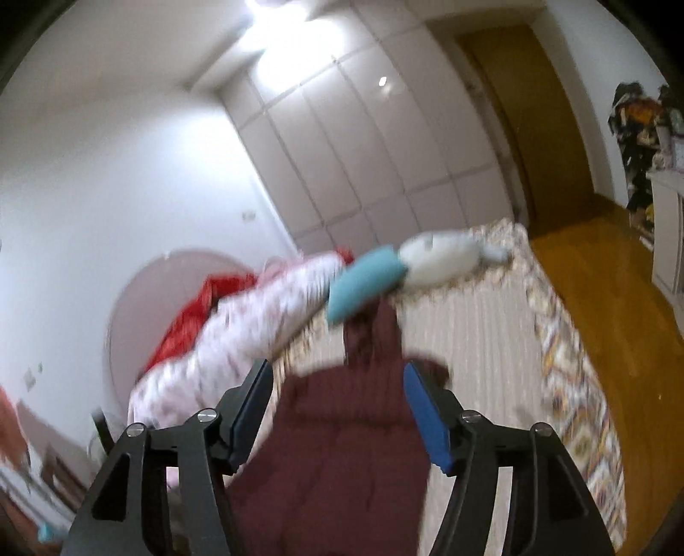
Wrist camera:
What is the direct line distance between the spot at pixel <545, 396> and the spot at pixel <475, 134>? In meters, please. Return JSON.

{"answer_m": 2.02}

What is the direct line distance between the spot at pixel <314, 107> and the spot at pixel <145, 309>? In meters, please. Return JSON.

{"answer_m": 2.10}

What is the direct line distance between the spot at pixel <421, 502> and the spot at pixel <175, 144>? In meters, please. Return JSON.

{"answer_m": 2.62}

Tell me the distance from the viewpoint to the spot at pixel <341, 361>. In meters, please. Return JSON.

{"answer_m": 0.93}

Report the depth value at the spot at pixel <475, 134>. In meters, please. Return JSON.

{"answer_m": 1.60}

